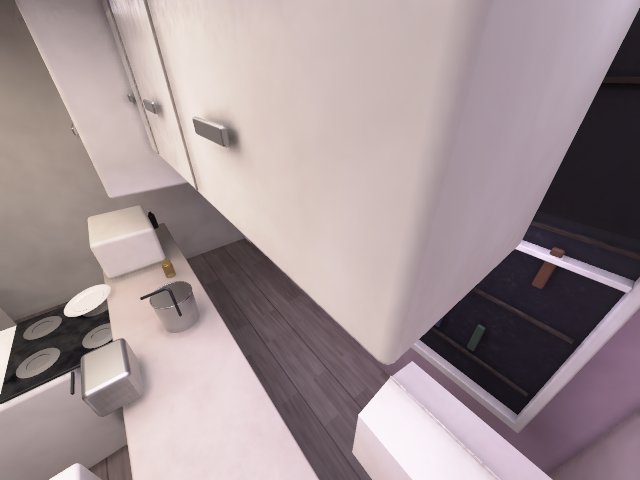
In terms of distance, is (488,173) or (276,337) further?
(276,337)

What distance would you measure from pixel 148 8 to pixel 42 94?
2.632 meters

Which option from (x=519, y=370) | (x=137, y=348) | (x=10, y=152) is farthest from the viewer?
(x=10, y=152)

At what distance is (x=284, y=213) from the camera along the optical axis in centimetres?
45.1

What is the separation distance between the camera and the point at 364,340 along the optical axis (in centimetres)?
38.7

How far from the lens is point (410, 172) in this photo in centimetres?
23.0

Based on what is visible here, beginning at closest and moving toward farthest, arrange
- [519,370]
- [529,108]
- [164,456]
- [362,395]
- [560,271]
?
[529,108] < [560,271] < [164,456] < [519,370] < [362,395]

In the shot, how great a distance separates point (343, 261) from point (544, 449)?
1853 mm

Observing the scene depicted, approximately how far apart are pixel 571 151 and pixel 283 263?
0.984 m

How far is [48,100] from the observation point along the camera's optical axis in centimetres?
226.0

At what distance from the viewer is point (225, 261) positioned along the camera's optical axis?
3632mm

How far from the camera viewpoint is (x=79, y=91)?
47.66 inches

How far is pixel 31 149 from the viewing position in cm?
231.9

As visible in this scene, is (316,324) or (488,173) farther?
(316,324)

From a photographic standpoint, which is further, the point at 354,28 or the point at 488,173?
the point at 488,173

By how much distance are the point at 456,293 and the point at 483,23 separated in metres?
0.372

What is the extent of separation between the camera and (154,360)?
1.388 metres

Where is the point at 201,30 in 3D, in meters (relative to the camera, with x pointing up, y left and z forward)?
(0.377, 0.213, 0.462)

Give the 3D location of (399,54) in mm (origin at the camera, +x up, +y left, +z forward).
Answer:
(146, -63, 202)

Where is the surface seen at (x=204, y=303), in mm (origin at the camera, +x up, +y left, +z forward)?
(-430, 782, 1735)

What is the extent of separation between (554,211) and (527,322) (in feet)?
1.641

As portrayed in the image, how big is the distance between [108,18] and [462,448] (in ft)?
6.995

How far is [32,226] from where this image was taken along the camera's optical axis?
8.317 ft
